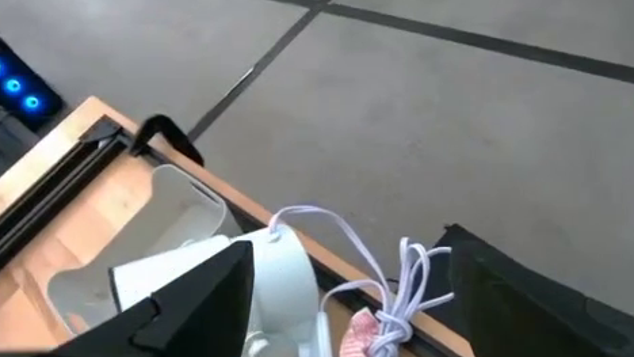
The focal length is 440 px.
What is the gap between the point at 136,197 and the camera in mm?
633

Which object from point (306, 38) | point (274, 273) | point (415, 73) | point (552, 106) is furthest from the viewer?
point (306, 38)

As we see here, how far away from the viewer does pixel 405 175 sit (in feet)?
5.064

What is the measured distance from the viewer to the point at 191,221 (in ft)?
1.848

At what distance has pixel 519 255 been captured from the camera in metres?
1.275

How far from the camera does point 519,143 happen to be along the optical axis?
4.870 feet

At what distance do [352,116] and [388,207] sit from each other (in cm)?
45.8

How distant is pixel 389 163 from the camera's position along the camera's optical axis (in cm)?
159.5

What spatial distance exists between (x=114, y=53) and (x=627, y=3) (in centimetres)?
260.6

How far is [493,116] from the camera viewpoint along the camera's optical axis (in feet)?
5.187

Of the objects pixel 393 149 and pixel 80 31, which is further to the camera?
pixel 80 31

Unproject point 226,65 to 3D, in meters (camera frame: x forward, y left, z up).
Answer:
(2.242, 0.458, 0.572)

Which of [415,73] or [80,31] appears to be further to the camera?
[80,31]

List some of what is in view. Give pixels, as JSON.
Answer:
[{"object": "cord", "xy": [393, 310]}]

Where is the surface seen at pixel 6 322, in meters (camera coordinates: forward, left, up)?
(0.572, 0.411, -0.190)

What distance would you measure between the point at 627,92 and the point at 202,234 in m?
1.550

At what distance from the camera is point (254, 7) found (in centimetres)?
247.6

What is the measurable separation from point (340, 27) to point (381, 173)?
90.9 cm
